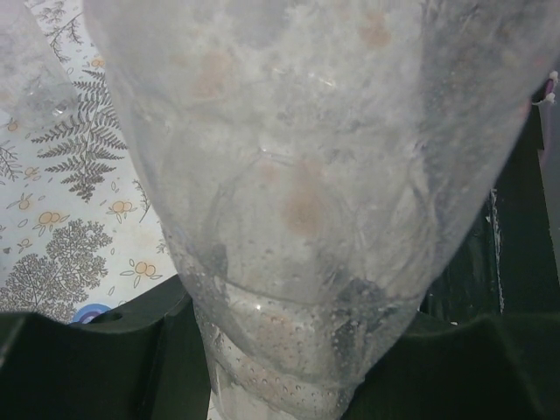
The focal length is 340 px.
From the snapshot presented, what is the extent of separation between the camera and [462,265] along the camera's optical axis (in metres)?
0.30

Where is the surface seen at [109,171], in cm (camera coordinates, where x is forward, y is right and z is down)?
(31.2, -14.9, -3.9)

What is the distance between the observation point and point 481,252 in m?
0.31

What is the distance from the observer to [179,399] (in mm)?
84

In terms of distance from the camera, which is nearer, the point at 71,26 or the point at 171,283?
the point at 171,283

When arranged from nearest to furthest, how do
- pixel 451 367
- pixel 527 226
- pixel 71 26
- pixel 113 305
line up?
1. pixel 451 367
2. pixel 113 305
3. pixel 527 226
4. pixel 71 26

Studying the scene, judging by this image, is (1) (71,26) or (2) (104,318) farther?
(1) (71,26)

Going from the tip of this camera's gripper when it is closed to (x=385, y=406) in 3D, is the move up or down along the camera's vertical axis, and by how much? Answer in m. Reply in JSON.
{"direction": "down", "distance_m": 0.020}

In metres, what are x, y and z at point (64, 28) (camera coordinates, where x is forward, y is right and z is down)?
(0.383, -0.236, -0.209)

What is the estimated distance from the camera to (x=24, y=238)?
0.28 m

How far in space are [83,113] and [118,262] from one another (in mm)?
164

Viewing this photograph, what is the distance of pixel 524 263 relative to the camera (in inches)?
12.09

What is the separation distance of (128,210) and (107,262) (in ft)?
0.16

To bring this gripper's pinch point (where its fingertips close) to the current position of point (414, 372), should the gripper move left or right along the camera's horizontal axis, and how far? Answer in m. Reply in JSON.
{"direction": "right", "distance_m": 0.023}

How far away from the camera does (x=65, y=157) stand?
315 millimetres

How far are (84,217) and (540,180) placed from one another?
17.36 inches

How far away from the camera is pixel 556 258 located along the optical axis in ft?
1.02

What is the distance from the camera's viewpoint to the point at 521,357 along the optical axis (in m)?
0.03

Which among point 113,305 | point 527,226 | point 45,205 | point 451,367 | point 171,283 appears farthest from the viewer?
point 527,226

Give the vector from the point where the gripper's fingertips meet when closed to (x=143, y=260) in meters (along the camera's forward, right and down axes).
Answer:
(0.132, -0.105, 0.021)

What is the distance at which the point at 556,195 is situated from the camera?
0.34 metres

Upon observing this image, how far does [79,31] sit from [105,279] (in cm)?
29.4

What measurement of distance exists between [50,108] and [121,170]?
104 millimetres

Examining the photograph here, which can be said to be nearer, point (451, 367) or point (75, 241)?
point (451, 367)

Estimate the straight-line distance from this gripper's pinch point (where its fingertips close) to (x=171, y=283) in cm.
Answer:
5.5

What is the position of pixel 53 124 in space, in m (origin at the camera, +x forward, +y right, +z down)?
(0.329, -0.212, -0.086)

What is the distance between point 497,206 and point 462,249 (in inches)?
2.47
